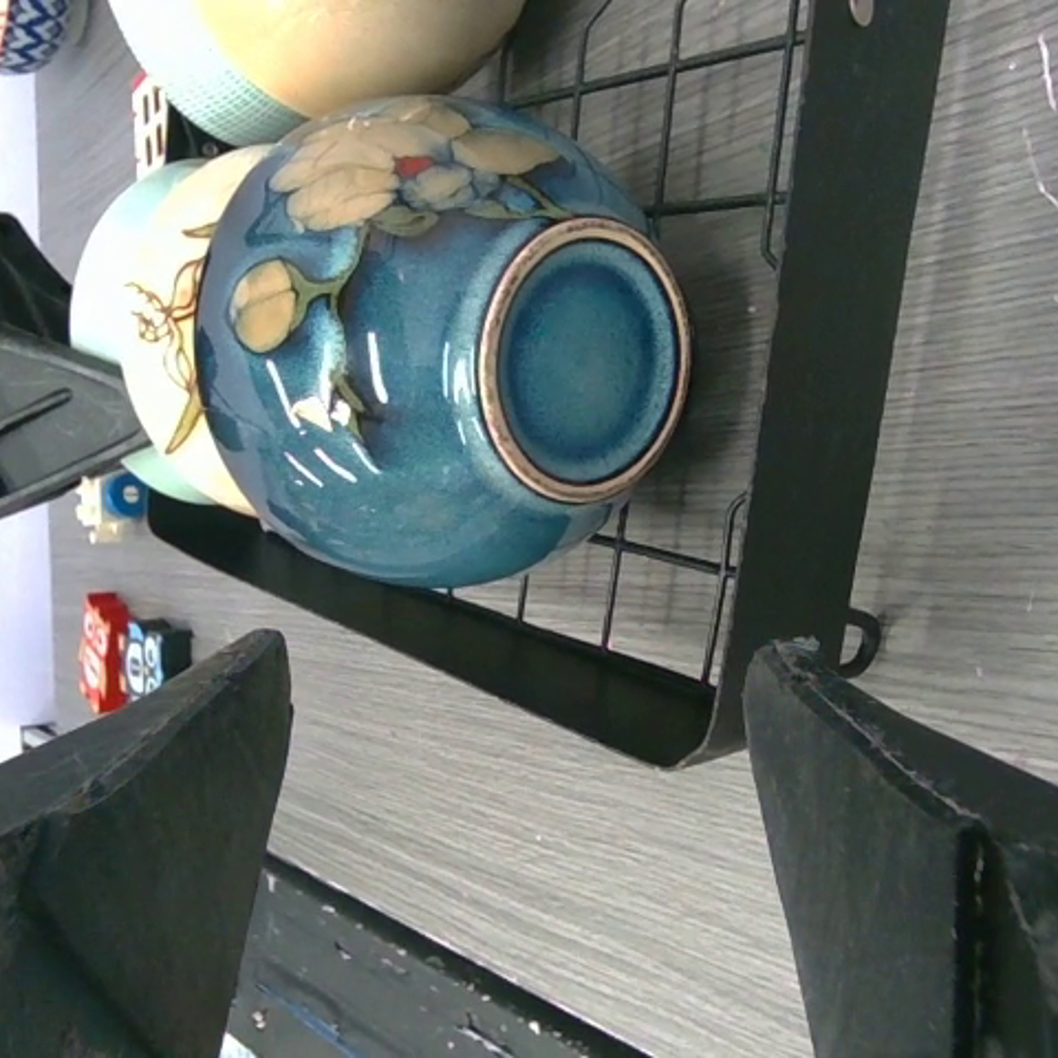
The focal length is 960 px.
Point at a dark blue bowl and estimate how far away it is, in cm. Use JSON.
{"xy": [446, 325], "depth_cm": 18.4}
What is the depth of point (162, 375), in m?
0.26
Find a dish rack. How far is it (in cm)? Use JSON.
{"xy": [847, 54], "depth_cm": 17.5}
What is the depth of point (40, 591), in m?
0.81
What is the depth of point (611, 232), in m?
0.20
